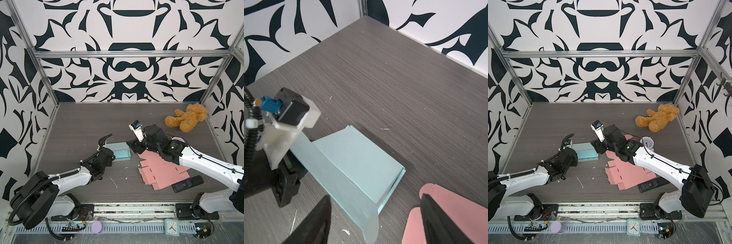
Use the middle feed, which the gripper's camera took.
Input: how far the flat pink box cutout at x=465, y=222 from gripper fingers
No need to be exact.
Output: 26 centimeters.
